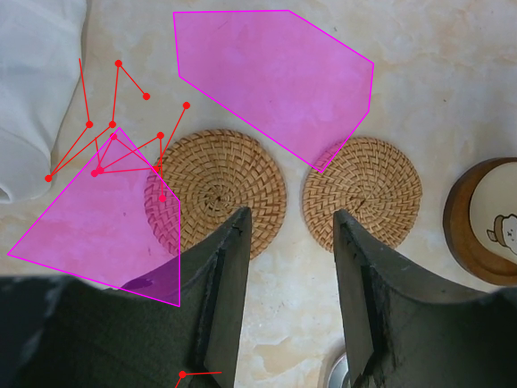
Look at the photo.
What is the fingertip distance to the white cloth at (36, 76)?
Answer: 22.3 centimeters
